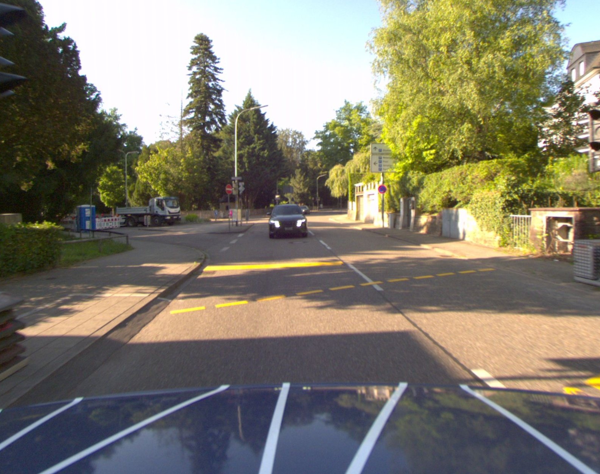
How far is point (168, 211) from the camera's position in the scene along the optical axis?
105ft

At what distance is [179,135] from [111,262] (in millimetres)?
43625

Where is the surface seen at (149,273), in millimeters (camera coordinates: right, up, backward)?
(-3766, -880, -8527)

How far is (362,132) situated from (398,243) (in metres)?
45.2

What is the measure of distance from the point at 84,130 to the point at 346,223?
23356 mm

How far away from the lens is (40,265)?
7848mm

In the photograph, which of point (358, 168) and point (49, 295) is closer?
point (49, 295)

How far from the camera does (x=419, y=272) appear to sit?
871cm

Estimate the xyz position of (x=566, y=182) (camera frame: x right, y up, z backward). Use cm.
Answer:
(893, 187, -1189)

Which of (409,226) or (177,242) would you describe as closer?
(177,242)

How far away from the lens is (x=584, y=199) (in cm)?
1170

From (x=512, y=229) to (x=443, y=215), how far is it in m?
4.27

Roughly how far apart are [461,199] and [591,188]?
3.96 m

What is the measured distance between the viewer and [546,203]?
11556 mm

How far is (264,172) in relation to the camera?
158ft

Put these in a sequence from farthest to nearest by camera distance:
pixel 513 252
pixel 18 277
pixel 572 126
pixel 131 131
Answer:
pixel 131 131 > pixel 572 126 > pixel 513 252 > pixel 18 277

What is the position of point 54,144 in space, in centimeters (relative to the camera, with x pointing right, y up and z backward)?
(-551, 206, -737)

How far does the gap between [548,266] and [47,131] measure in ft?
40.9

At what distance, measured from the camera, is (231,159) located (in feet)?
155

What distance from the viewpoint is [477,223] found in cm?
1309

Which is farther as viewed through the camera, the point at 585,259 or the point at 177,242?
the point at 177,242

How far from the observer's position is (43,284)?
285 inches

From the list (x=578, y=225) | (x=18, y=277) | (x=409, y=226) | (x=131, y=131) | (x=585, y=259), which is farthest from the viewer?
(x=131, y=131)
